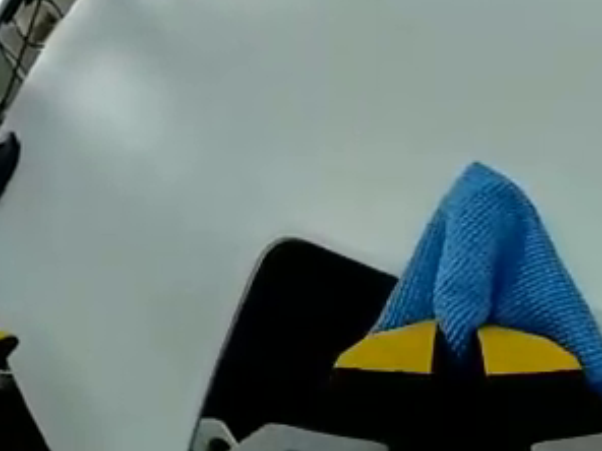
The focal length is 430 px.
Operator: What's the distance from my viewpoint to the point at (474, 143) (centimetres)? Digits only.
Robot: 15.0
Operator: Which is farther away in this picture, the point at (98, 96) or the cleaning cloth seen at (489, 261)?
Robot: point at (98, 96)
